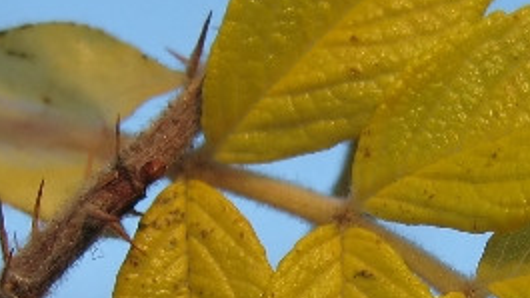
The leaf stem seen at column 327, row 217 — depth? Roughly is fine. Answer: 6 inches
I want to know how far the spot at pixel column 25, row 165 is from the camera. Roughly is fine. Answer: 6 inches
How long would a straight line from the leaf stem seen at column 327, row 217 to the spot at pixel column 25, row 165 be? Roughly is fine. Answer: 1 inch
What is the distance between the camera and the spot at pixel column 259, row 129? Roughly is fine. Answer: 6 inches
